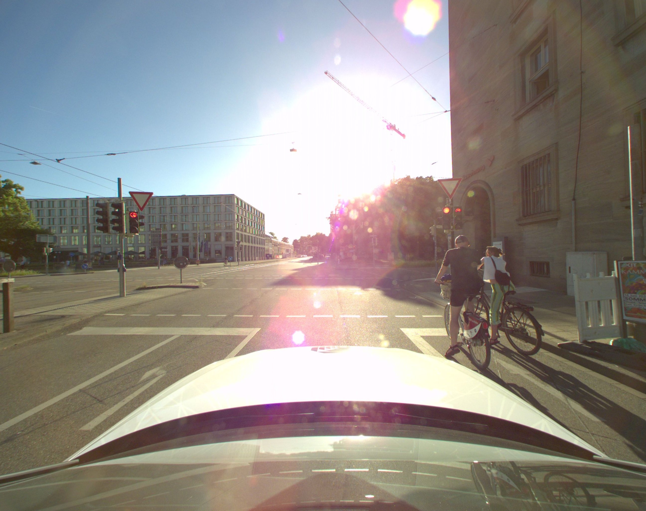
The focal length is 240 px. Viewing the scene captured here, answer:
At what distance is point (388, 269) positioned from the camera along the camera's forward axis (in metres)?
22.5

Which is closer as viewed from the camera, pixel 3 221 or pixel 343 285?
pixel 343 285

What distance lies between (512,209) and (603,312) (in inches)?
295

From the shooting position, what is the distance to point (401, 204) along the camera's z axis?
42463mm

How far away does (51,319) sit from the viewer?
234 inches

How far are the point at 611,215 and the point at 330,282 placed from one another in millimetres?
10811

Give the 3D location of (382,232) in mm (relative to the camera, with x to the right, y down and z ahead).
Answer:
(9845, -3715, 42966)

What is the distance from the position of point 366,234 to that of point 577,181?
120 ft

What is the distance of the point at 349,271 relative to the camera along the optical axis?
2179 centimetres

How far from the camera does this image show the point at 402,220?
41.8 m

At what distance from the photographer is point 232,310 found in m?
6.91

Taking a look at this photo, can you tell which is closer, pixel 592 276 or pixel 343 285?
pixel 592 276

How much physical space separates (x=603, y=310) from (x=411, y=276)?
13.0m

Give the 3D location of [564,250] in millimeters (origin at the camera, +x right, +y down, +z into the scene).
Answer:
(7545, -103, 7684)

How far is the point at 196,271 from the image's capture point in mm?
27481

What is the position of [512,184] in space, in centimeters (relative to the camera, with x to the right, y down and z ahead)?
(748, -276, 978)

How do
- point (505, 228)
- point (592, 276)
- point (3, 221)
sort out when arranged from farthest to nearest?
1. point (3, 221)
2. point (505, 228)
3. point (592, 276)

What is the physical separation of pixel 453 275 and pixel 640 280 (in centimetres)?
257

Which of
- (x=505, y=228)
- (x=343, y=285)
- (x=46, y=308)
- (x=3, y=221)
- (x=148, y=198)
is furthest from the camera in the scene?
(x=3, y=221)

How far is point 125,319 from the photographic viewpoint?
6.10 meters

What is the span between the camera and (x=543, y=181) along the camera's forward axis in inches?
336

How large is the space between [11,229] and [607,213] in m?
62.3

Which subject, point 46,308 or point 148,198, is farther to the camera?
point 148,198
